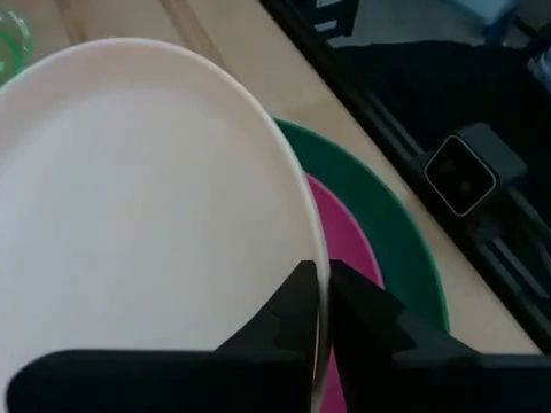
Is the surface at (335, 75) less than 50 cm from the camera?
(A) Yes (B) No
A
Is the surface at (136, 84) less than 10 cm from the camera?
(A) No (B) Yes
A
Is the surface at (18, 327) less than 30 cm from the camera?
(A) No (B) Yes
B
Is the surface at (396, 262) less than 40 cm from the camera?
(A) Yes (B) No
A
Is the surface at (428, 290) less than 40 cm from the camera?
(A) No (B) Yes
B
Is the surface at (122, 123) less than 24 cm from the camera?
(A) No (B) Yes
B
